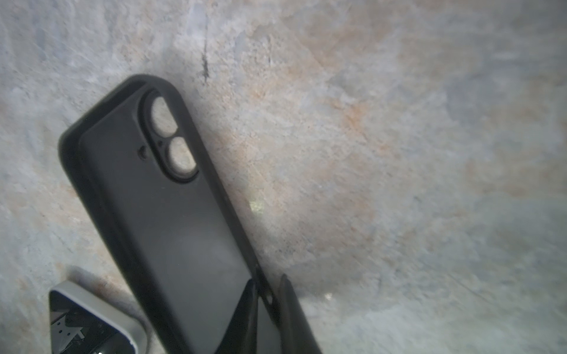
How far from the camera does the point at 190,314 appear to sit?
0.112m

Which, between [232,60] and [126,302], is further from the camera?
[126,302]

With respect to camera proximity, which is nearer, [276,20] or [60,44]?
[276,20]

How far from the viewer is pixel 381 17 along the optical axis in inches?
2.58

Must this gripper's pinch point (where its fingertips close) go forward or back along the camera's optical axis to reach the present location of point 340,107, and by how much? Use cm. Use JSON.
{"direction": "back", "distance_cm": 2.0}

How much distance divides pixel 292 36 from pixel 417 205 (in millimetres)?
76

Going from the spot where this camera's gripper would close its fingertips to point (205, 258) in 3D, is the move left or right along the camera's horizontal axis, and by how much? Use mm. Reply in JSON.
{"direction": "left", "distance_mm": 30}

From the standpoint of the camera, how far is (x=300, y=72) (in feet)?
0.246

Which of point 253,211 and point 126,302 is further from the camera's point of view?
point 126,302

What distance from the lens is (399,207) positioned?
7.7 centimetres

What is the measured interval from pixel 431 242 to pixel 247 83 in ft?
0.308

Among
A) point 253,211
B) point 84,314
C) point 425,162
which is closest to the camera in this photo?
point 425,162

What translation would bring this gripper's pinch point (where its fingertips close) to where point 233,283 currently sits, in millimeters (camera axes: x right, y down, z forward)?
(-16, -1, 5)

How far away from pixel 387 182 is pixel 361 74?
3.9cm

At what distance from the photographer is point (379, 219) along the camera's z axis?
0.080 metres

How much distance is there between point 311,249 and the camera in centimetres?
9.0

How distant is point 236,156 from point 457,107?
8.1 cm

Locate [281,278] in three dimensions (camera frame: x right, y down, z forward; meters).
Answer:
(0.006, 0.043, 0.091)

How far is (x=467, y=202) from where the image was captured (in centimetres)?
7.2

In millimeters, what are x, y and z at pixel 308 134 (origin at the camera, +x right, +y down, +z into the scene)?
(16, -16, 79)

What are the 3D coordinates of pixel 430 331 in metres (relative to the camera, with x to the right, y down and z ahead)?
(0.070, 0.062, 0.085)

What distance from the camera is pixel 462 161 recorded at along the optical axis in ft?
0.227

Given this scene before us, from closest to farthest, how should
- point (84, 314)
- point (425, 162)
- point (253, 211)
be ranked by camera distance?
point (425, 162), point (253, 211), point (84, 314)

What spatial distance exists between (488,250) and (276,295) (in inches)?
3.43

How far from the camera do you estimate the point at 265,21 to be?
0.242 ft

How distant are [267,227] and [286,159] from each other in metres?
0.031

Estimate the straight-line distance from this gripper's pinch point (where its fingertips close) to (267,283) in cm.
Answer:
0.4
